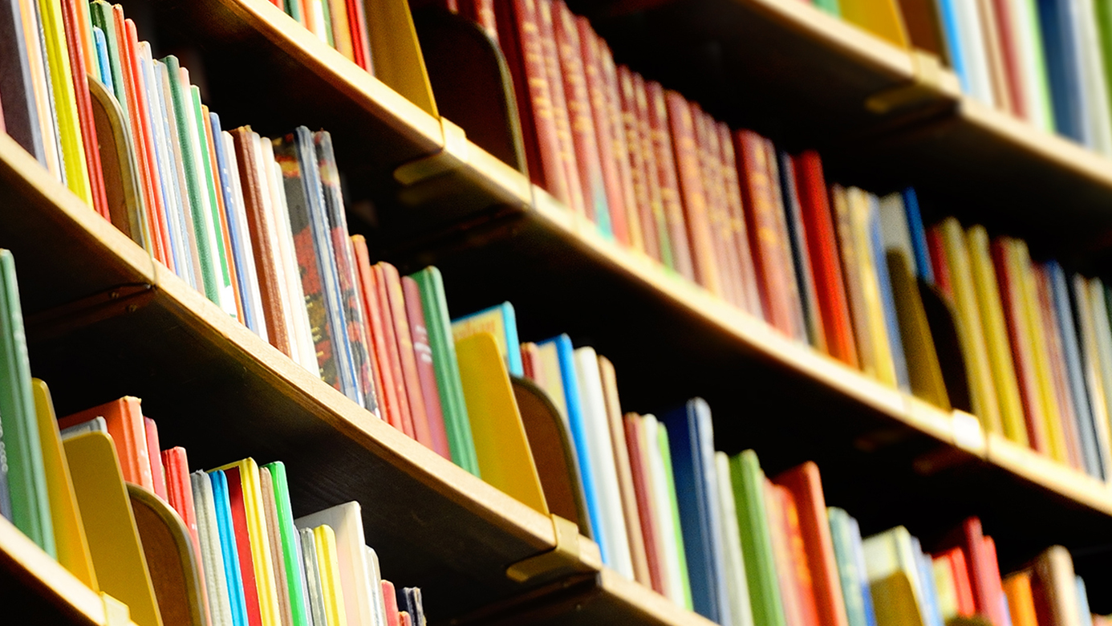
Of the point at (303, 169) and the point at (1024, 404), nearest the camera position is the point at (303, 169).
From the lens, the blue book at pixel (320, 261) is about 3.29 m away.
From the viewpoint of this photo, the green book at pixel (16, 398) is 2.86 m away.
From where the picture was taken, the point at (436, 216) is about 3.65 m away.
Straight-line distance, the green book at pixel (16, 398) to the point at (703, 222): 1.28 m.
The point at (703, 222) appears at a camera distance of 3.92 m.
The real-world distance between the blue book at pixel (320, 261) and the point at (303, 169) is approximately 0.11 m.
